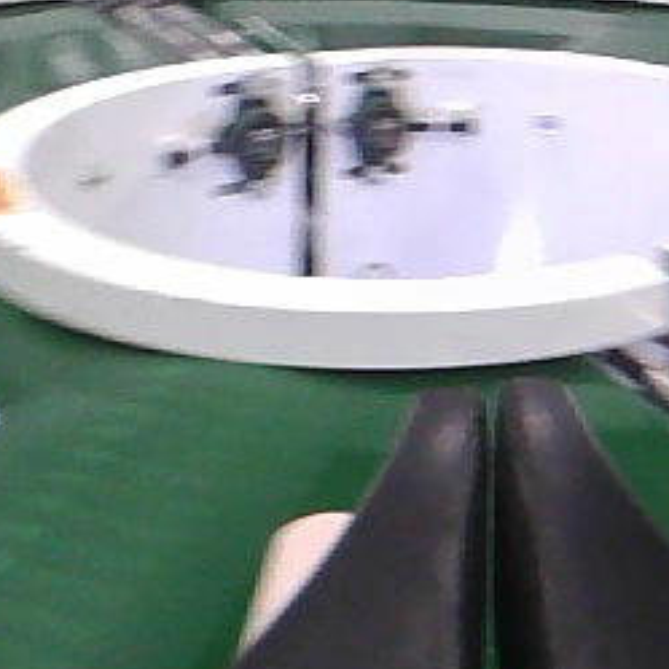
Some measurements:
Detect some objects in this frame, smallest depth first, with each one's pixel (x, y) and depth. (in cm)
black plastic part: [253, 138], 110.7 cm
black plastic part: [380, 127], 117.3 cm

